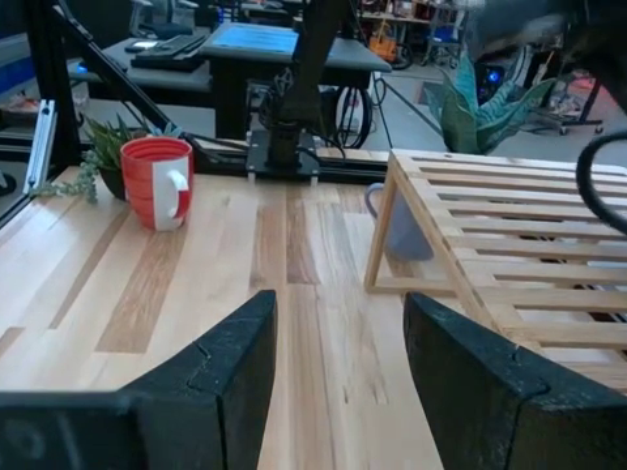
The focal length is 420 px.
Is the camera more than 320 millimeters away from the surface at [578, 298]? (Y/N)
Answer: N
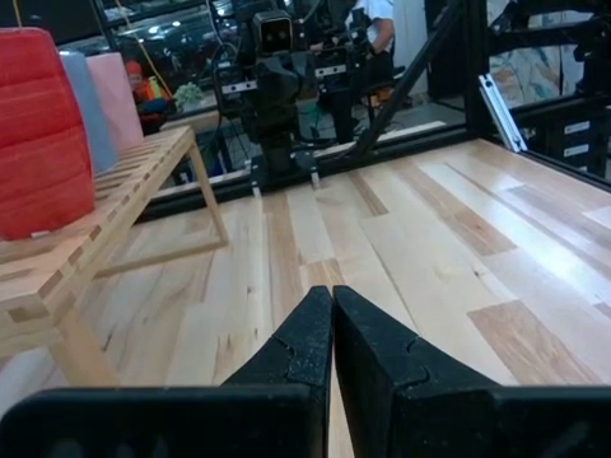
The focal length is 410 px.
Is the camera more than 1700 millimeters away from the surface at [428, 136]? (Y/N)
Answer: N
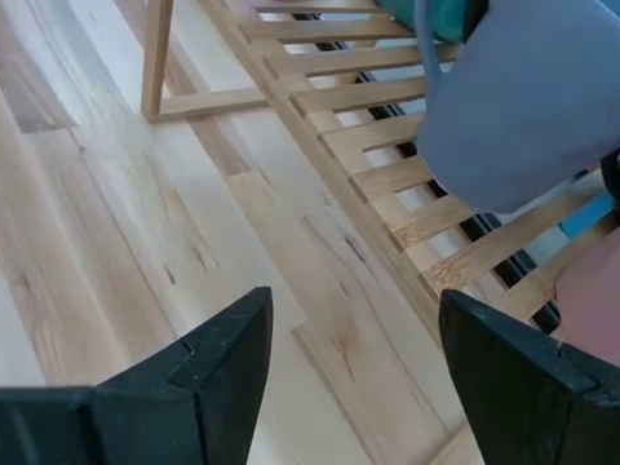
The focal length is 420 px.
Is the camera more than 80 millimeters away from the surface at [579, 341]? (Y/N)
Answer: Y
